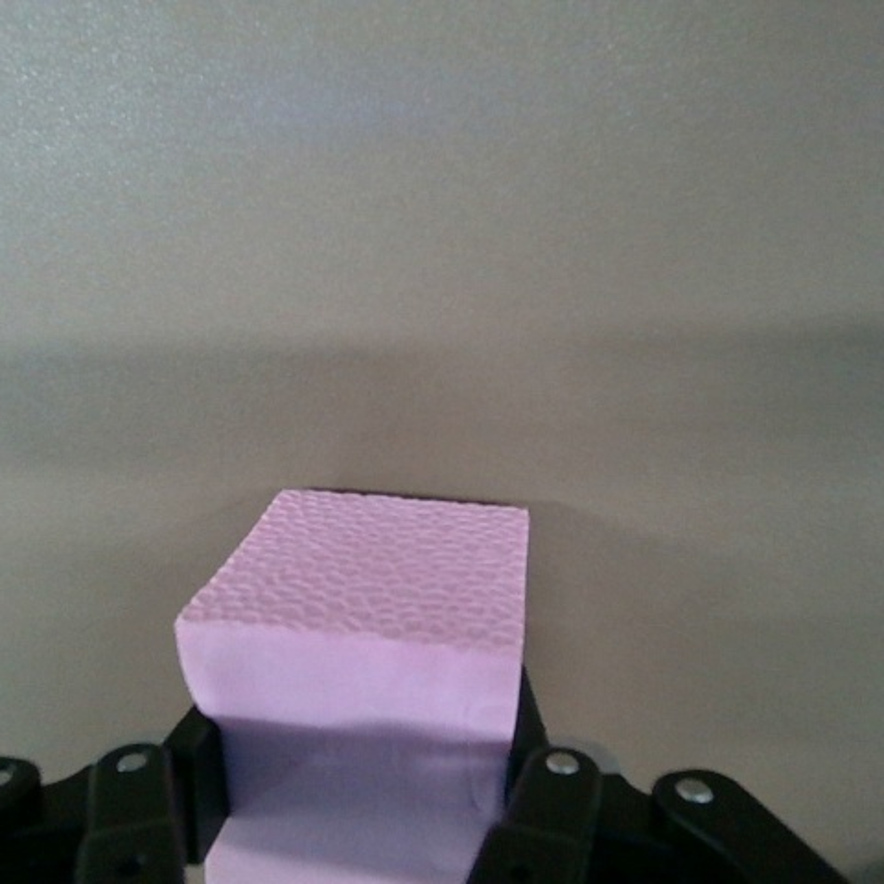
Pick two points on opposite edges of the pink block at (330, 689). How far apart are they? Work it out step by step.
Actual size ≈ 5.7 cm
Edge pixels: (188, 684), (517, 697)
Size in the image = √((517 − 188)² + (697 − 684)²) = 329 px
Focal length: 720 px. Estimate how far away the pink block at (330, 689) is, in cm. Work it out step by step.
Distance = focal length × actual size ÷ size in the image = 720 × 5.7 ÷ 329 = 12.5 cm
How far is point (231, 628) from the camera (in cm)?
11.9
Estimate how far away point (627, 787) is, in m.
0.116
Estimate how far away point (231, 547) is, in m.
0.183
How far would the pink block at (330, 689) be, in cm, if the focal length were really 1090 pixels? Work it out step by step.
Distance = focal length × actual size ÷ size in the image = 1090 × 5.7 ÷ 329 = 18.9 cm
